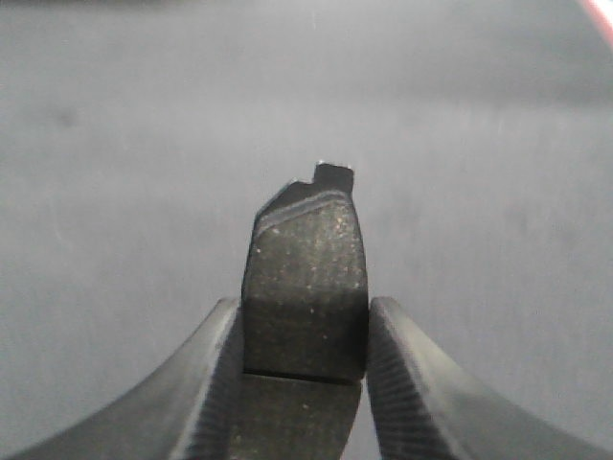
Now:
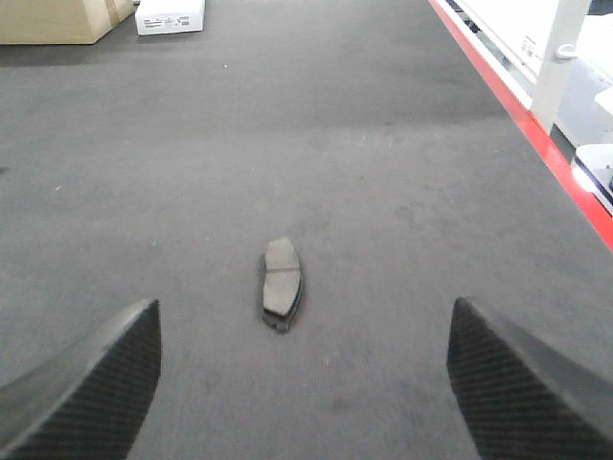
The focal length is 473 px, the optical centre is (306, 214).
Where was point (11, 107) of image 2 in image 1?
[89, 48]
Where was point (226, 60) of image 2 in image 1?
[316, 15]
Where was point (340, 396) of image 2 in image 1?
hidden
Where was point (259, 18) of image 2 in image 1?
out of view
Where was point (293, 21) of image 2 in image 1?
out of view
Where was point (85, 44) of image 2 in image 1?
out of view
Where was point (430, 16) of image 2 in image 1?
out of view
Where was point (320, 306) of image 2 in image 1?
hidden
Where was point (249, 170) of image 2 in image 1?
[331, 142]
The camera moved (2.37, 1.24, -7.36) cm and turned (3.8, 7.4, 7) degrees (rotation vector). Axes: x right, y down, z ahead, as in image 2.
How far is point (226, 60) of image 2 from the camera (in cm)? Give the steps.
Same point in image 1: (316, 15)
Lens distortion: small
With the camera's turn undone = (316, 15) rotated by (-3.8, -7.4, -7) degrees = (233, 53)
Shift in x = 233 - 226 = 7 px, too small to triangulate
Depth ≈ 92.3 cm
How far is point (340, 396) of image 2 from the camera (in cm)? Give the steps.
Same point in image 1: hidden, so can't triangulate
Depth ≈ 36.6 cm
